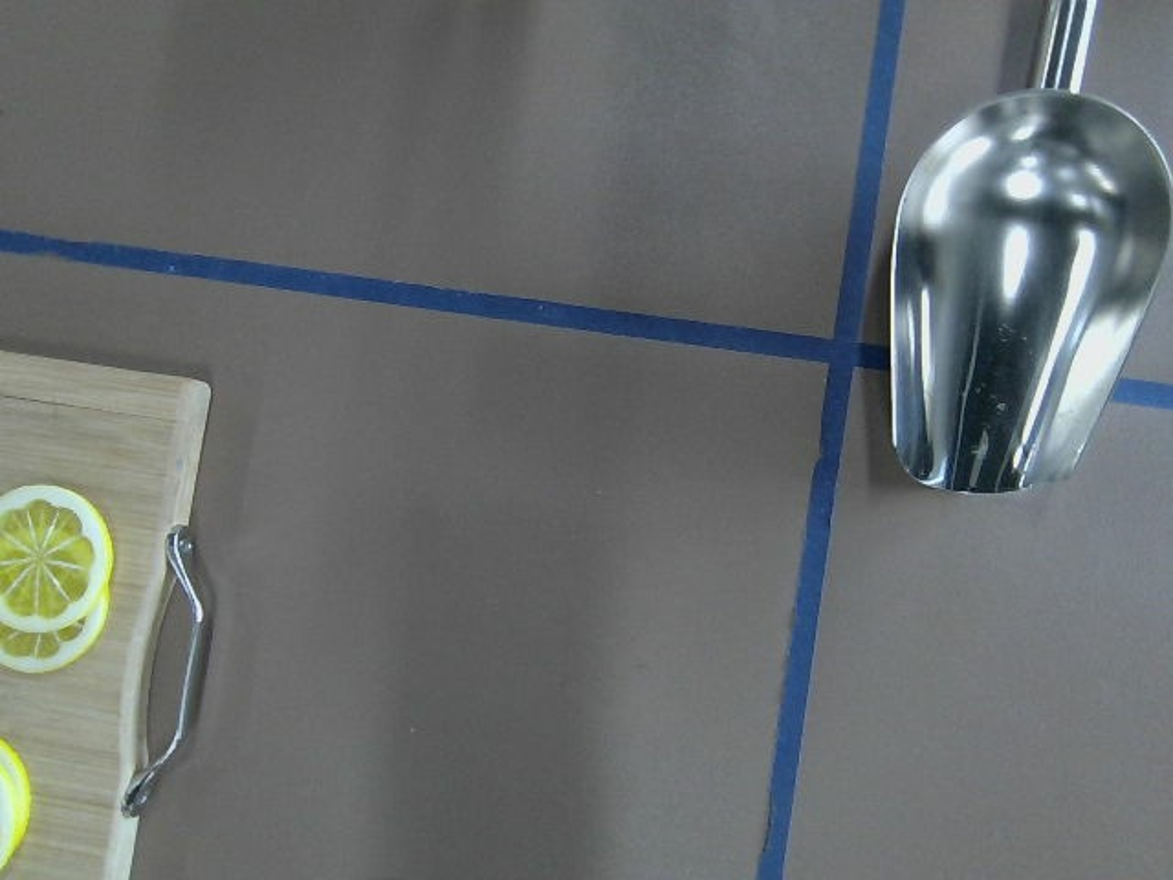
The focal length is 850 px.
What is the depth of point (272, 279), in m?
0.363
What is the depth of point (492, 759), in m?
0.346
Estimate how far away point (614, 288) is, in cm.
35.3
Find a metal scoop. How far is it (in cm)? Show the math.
Pixel: (1032, 220)
Edge pixels: (949, 487), (1082, 70)
Size in pixels = √((1082 − 949)² + (487 − 70)²) = 438 px
Physical size ≈ 17.4 cm
Distance = focal length × physical size ÷ size in pixels = 850 × 17.4 ÷ 438 = 33.8 cm
